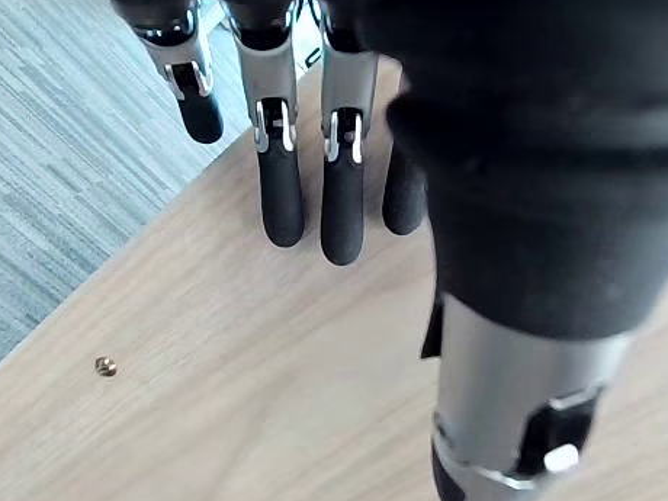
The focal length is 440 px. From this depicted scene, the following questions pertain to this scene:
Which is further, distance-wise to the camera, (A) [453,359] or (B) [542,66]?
(A) [453,359]

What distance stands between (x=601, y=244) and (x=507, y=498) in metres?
0.04

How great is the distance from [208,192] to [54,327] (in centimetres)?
9.6

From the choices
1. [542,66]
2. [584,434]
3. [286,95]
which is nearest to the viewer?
[542,66]

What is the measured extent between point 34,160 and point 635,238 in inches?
53.27

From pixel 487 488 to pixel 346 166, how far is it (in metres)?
0.09

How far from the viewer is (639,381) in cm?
11.8

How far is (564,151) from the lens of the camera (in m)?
0.04

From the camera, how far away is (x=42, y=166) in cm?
112.2

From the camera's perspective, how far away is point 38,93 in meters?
1.28

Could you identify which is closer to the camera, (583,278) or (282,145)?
(583,278)

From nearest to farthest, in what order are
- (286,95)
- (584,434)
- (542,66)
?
(542,66) < (584,434) < (286,95)

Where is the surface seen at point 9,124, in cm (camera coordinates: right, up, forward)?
(-84.6, 33.1, 110.9)

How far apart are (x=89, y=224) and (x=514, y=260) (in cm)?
127.2

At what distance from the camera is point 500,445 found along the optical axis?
0.219ft

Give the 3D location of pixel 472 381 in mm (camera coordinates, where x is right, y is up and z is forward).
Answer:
(20, -19, 65)

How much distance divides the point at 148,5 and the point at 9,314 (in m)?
0.94

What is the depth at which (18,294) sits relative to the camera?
85.3cm

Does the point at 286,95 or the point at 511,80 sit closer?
the point at 511,80

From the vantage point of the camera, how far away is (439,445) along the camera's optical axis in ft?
0.25

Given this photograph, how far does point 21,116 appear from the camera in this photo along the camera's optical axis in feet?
3.81

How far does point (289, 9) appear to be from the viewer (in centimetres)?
10.7

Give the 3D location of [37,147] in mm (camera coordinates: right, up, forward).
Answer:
(-794, 277, 1143)
